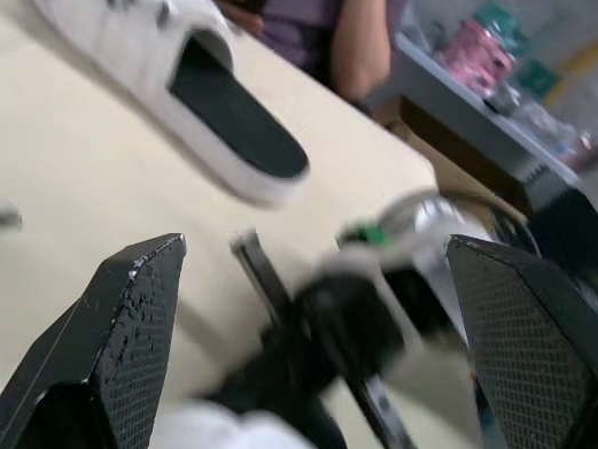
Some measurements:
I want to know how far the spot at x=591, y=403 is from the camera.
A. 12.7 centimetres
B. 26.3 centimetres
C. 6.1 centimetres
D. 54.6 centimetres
C
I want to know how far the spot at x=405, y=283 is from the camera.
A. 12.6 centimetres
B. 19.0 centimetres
B
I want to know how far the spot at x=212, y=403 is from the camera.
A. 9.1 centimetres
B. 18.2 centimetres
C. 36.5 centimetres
B
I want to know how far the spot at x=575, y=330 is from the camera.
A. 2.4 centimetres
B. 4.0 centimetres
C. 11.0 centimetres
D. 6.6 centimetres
D
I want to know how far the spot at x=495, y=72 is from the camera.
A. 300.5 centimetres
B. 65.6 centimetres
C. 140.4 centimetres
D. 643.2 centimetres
C
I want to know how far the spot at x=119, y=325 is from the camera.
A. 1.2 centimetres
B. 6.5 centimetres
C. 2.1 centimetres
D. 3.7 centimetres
B
